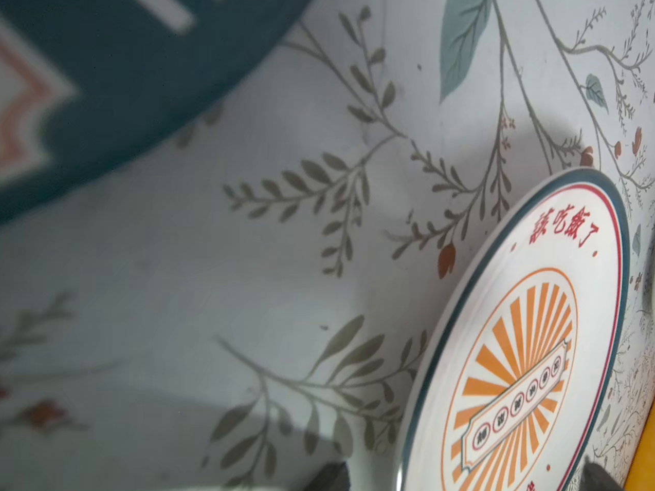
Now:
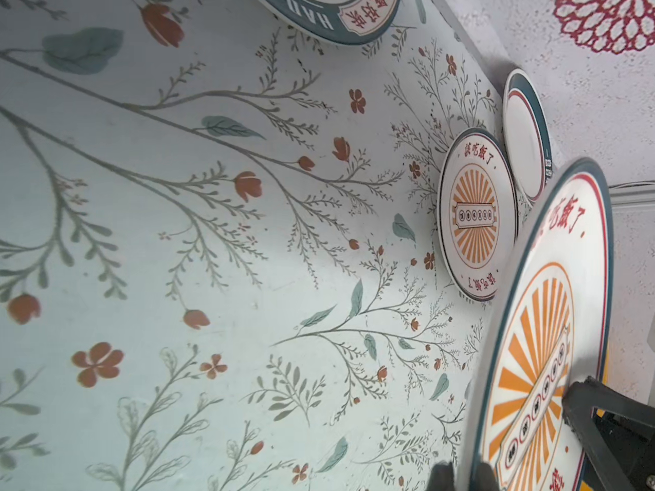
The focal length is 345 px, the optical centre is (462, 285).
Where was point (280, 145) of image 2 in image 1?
[613, 123]
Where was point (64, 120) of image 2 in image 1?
[526, 44]
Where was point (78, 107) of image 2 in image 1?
[537, 31]
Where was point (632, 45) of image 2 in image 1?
out of view
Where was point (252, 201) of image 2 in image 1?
hidden
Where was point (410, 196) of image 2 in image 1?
[649, 207]
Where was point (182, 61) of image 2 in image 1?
[596, 3]
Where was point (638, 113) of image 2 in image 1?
out of view
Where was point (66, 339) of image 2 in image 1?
hidden
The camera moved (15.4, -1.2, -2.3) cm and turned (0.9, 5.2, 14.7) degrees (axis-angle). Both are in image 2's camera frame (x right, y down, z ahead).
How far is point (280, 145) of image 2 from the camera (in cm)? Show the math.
Match in image 1: (613, 123)
Lens distortion: small, but non-square pixels can throw off triangulation
Depth ≈ 21.5 cm
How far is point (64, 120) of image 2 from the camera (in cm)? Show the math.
Match in image 1: (526, 44)
Lens distortion: small, but non-square pixels can throw off triangulation
Depth ≈ 14.0 cm
